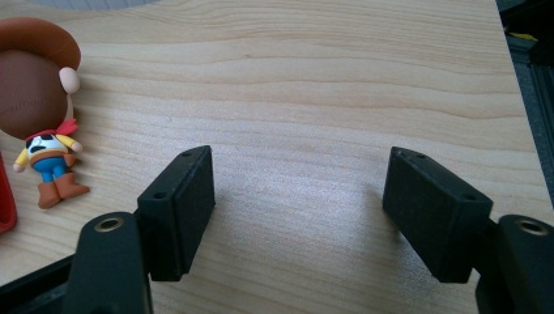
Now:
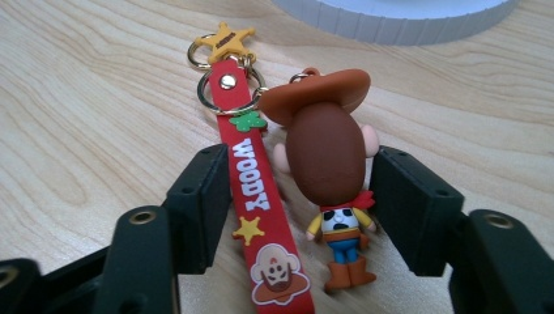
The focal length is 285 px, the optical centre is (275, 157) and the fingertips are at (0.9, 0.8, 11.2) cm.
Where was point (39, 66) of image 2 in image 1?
out of view
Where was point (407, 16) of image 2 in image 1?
out of view
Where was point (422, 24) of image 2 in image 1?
out of view
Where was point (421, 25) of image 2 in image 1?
out of view
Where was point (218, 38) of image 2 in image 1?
out of view
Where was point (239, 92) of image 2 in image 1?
out of view
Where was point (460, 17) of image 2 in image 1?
out of view
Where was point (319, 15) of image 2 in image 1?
out of view
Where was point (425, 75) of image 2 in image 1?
[153, 24]
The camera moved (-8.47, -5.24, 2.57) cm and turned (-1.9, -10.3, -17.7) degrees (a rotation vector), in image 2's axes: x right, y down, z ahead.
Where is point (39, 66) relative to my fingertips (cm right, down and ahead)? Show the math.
In image 1: out of view, so can't triangulate
Estimated depth ≈ 14.2 cm
Right of the camera ≈ -11.9 cm
Down from the camera ≈ -4.6 cm
Offset = (right, down, depth) − fingertips = (-11.9, -4.6, 14.2) − (0.9, 0.8, 11.2) = (-12.8, -5.4, 3.0) cm
Between the fingers? no
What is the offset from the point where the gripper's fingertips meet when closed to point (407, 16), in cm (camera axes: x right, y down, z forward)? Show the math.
In image 1: out of view, so can't triangulate
Estimated depth ≈ 13.2 cm
Right of the camera = (x − centre x) × depth ÷ focal length = (407 − 275) × 13.2 ÷ 285 = 6.1 cm
Down from the camera = (y − centre y) × depth ÷ focal length = (16 − 157) × 13.2 ÷ 285 = -6.5 cm
Offset = (right, down, depth) − fingertips = (6.1, -6.5, 13.2) − (0.9, 0.8, 11.2) = (5.2, -7.3, 2.0) cm
Between the fingers? no
